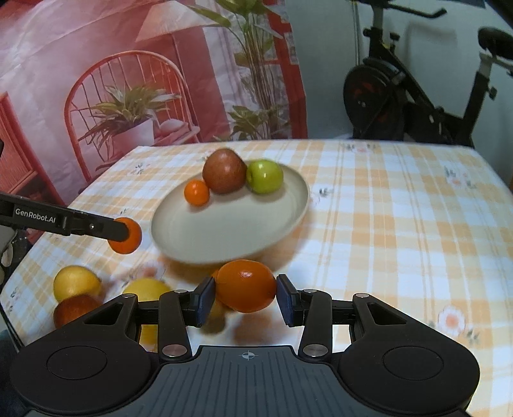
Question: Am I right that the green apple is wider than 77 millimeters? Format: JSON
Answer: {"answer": false}

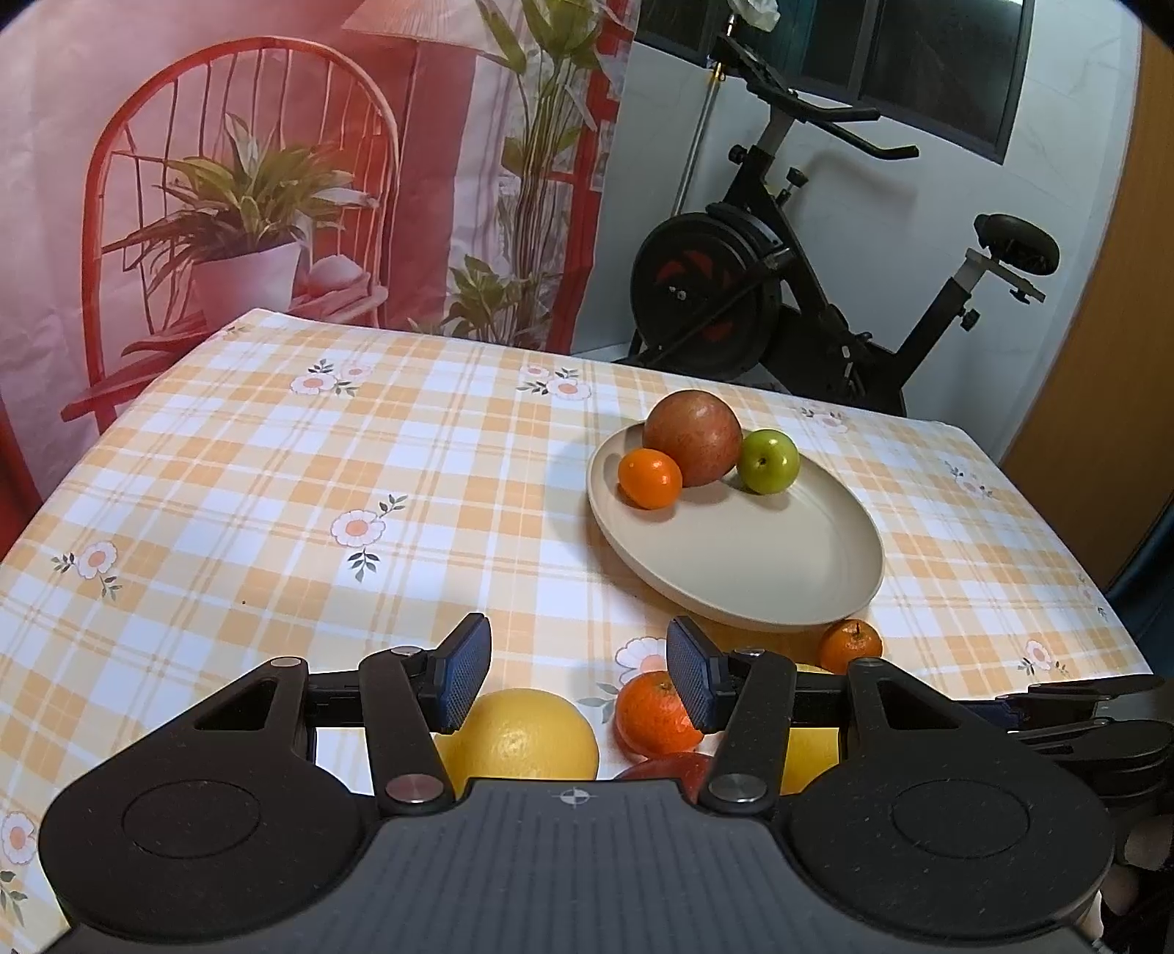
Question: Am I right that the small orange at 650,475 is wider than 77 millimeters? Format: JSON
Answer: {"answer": false}

